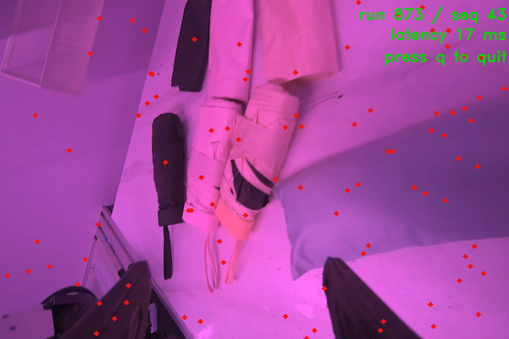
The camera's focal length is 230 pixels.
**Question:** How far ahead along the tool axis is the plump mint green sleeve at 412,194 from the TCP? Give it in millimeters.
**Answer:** 81 millimetres

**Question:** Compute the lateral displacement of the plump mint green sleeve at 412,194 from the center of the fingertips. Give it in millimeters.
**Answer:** right: 134 millimetres

